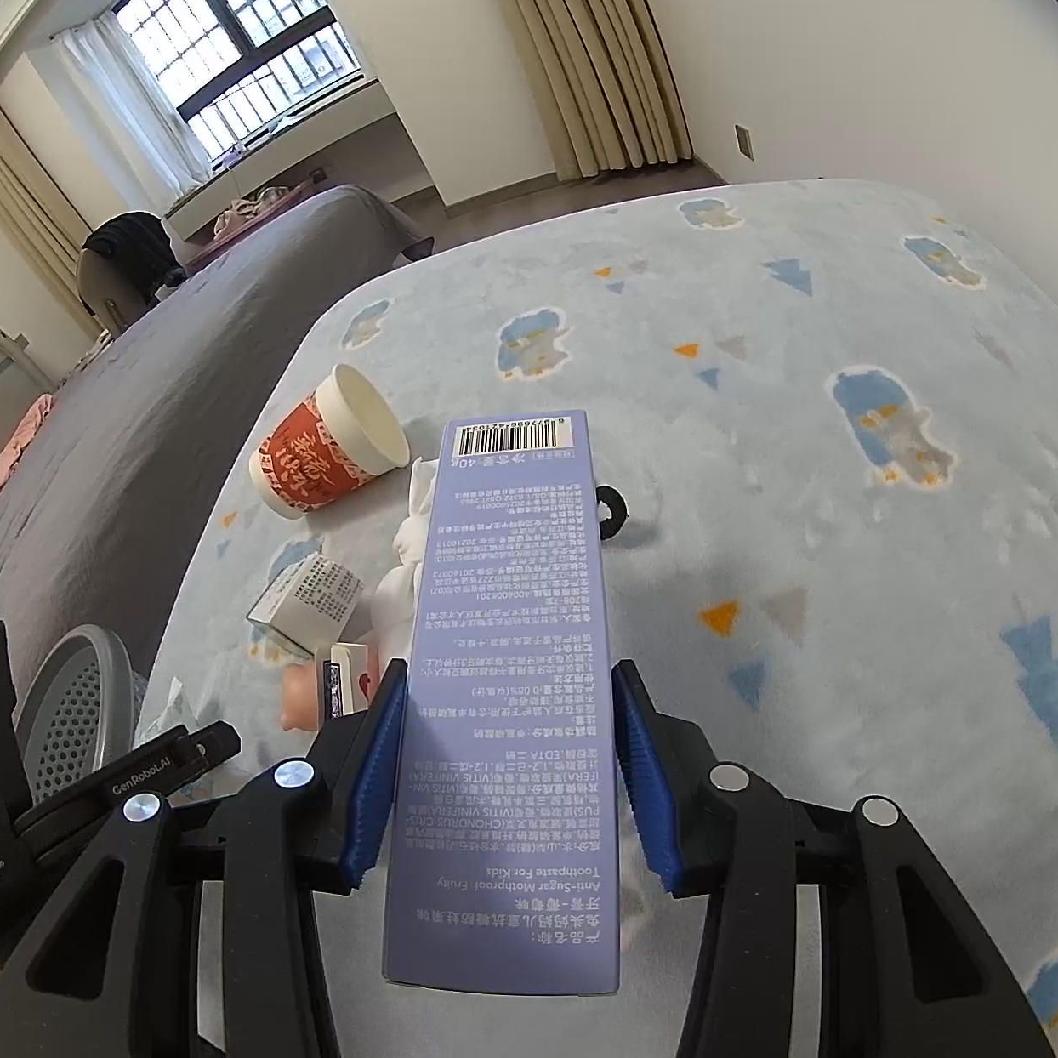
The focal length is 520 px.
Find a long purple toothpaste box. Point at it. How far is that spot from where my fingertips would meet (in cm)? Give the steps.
Where the fingertips would meet: pixel (515, 701), depth ≈ 12.9 cm
Long purple toothpaste box: pixel (500, 899), depth ≈ 7.9 cm
Forward = object depth - fingertip depth = 7.9 - 12.9 = -5.0 cm
Right of the fingertips ≈ -0.3 cm
Down from the fingertips ≈ 2.4 cm
Distance = √(forward² + right² + down²) = √((-5.0)² + (-0.3)² + 2.4²) = 5.6 cm
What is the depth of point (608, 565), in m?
0.224
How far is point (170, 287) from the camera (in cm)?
167.1
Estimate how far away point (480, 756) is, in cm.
9.6
